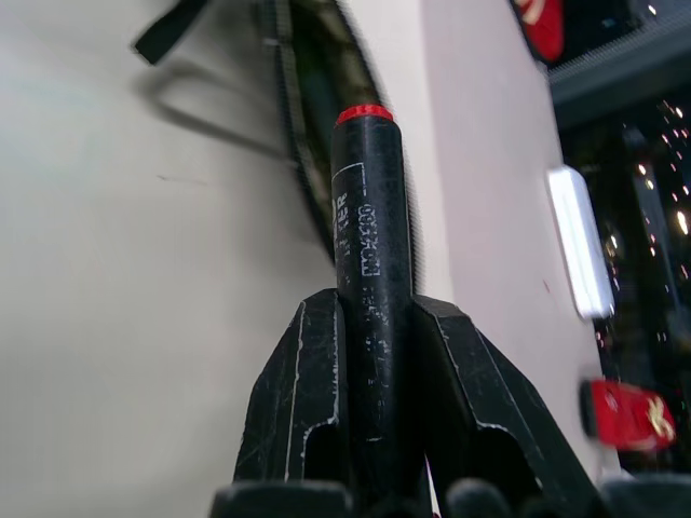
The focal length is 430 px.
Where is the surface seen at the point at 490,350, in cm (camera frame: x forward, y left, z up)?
(7.0, -2.5, -1.5)

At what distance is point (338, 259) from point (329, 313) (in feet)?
0.057

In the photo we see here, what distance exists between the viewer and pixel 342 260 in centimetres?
9.4

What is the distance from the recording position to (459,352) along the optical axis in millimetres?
69

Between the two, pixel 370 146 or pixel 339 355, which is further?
pixel 370 146

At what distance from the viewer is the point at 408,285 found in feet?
0.299

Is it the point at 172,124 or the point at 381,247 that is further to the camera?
the point at 172,124

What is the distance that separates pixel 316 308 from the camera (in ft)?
0.281

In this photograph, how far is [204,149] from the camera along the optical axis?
0.193 m

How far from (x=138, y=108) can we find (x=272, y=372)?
15.4cm

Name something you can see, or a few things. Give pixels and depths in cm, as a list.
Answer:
- red marker (367,249): 9.2 cm

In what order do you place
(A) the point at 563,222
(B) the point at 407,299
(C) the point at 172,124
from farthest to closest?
1. (A) the point at 563,222
2. (C) the point at 172,124
3. (B) the point at 407,299

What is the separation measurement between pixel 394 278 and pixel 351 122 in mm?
41

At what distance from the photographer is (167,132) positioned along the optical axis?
183 mm

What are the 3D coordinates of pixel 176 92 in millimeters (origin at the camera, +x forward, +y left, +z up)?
(190, 73, 75)

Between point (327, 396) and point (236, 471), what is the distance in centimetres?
1.5

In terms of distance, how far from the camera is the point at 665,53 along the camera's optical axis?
951 millimetres

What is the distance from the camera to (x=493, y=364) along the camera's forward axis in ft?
0.220
